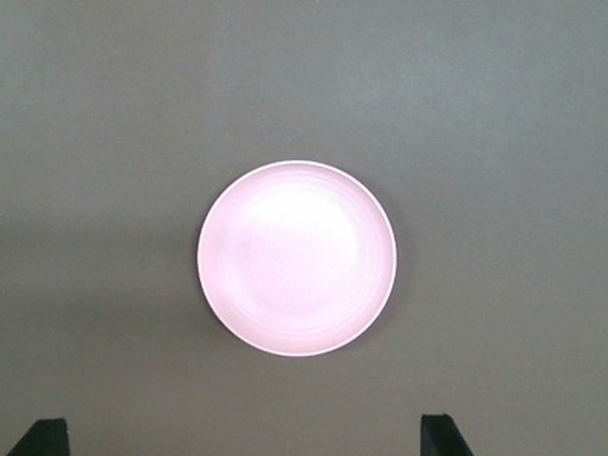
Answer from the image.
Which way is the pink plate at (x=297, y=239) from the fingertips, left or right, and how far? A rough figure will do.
27 mm to the right
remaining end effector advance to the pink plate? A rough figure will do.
439 mm
